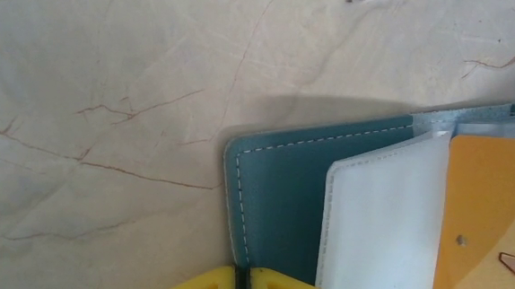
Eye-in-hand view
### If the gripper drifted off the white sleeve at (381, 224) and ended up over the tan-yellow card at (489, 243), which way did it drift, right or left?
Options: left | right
right

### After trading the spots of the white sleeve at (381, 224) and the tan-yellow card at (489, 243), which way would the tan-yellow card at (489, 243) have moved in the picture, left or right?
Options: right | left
left

